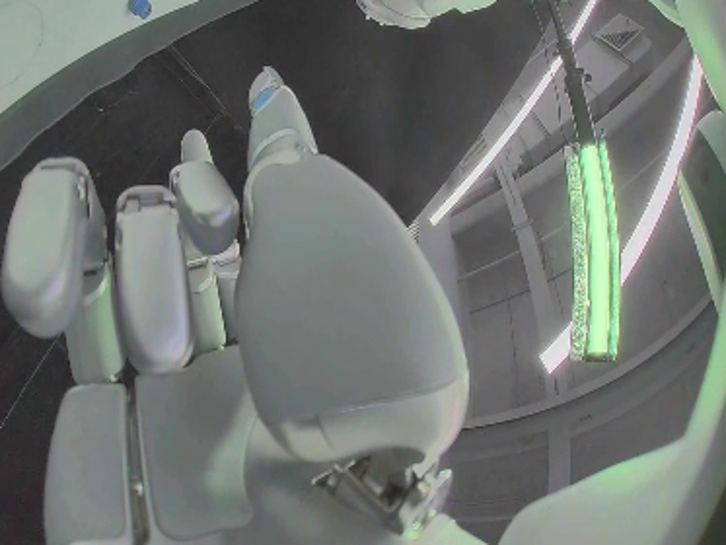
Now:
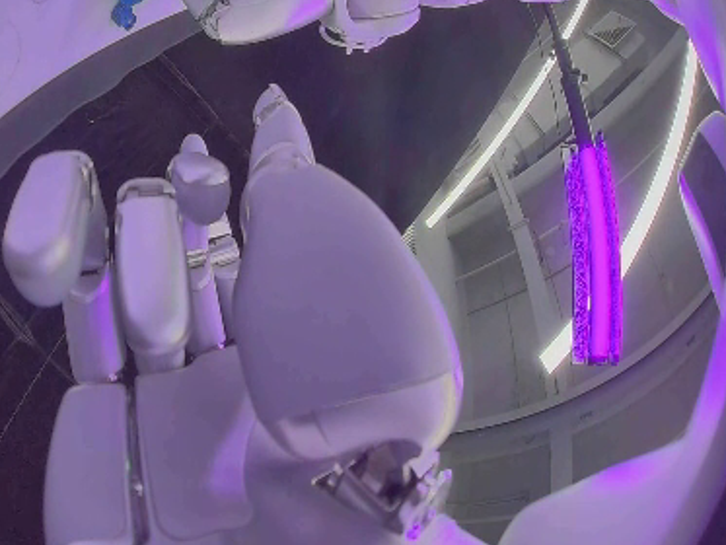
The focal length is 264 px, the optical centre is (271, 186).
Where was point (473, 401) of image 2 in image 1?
[473, 400]
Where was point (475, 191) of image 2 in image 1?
[480, 190]
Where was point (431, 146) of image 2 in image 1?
[435, 143]
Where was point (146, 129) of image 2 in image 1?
[155, 119]
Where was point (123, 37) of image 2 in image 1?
[138, 26]
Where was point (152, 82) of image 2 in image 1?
[161, 73]
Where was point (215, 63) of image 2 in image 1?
[223, 55]
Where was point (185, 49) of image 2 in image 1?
[194, 40]
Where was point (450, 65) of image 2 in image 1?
[455, 62]
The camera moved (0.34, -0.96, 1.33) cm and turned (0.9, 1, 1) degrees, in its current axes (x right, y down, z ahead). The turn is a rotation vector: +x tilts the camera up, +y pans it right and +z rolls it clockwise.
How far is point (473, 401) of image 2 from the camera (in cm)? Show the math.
Same point in image 1: (473, 400)
Lens distortion: too large to triangulate
Depth by eye: about 168.3 cm
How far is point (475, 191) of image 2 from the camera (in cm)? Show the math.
Same point in image 1: (480, 190)
Lens distortion: too large to triangulate
Depth by eye: about 244.1 cm
